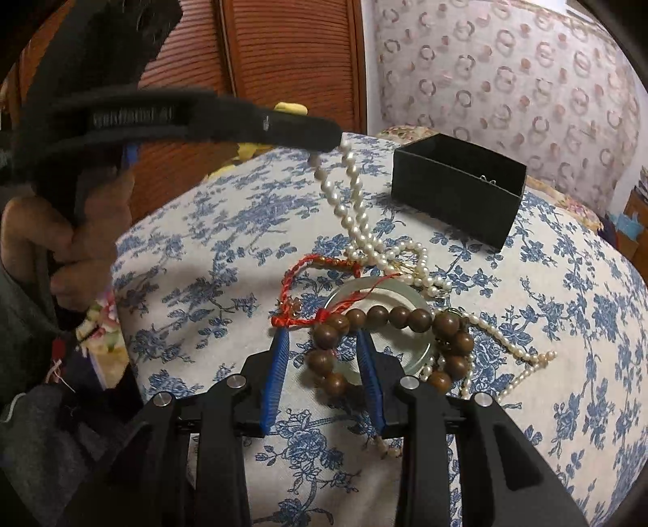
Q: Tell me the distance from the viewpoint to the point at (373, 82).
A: Its depth is about 1.716 meters.
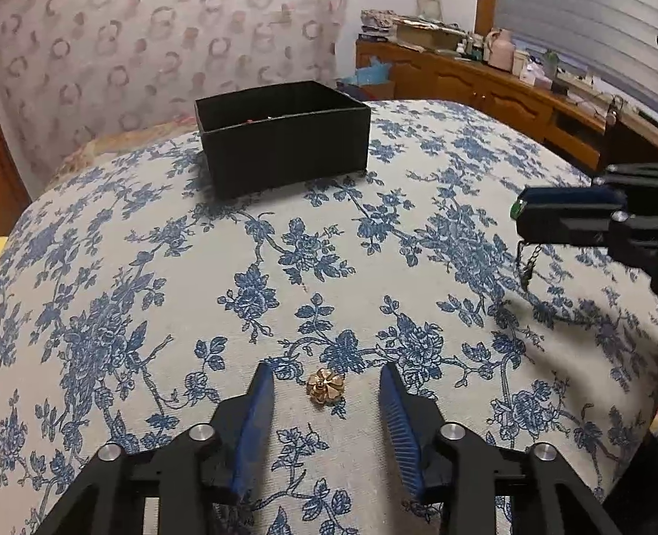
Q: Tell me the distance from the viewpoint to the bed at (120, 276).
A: Its depth is about 0.176 meters.
